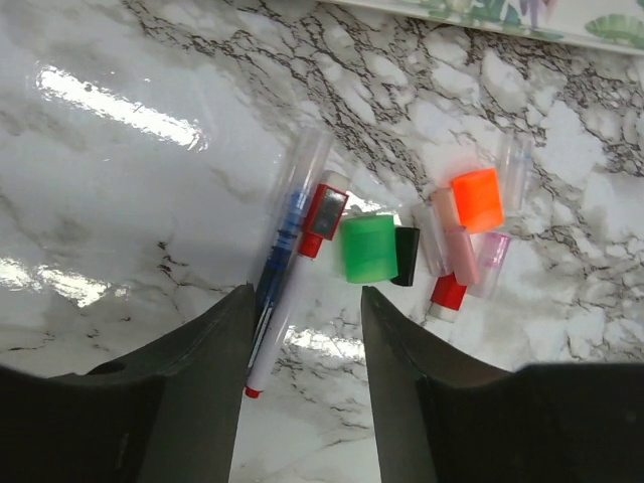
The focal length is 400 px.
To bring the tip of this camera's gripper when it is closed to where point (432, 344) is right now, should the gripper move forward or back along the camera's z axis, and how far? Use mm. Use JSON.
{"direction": "back", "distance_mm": 60}

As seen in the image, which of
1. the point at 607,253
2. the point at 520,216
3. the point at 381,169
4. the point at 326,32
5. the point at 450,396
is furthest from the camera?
the point at 607,253

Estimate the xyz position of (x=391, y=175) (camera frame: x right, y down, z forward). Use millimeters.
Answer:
(34, -36, 201)

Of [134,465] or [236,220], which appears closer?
[134,465]

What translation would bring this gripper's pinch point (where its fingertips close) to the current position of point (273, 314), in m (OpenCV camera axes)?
(-0.018, 0.014, 0.038)

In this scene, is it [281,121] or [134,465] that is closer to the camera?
[134,465]

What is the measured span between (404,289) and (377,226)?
0.154 feet

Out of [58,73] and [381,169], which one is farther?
[381,169]

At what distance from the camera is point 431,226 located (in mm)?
202

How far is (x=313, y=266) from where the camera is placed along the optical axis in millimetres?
193

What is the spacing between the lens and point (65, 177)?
5.84 inches

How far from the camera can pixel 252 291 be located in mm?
151

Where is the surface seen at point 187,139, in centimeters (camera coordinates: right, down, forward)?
(-5.7, -4.4, 16.2)

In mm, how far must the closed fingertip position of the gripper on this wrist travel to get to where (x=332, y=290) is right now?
52

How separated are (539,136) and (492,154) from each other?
3.8 centimetres

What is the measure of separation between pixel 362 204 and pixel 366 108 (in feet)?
0.153

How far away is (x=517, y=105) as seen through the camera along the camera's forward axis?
0.736ft

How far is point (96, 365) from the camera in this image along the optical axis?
6.46 inches

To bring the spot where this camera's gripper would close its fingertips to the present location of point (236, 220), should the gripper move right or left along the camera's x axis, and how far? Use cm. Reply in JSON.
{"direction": "left", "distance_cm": 3.3}

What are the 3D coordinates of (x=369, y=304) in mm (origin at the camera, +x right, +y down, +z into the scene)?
(14, 18, 121)

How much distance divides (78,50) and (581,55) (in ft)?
0.874

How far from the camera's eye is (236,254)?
178 millimetres

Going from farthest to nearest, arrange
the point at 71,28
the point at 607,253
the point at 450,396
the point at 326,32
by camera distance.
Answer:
the point at 607,253, the point at 326,32, the point at 71,28, the point at 450,396

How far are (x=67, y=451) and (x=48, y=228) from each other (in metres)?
0.129

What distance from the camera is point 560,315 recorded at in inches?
10.63

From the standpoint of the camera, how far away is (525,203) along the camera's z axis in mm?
240

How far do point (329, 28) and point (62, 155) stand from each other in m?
0.123
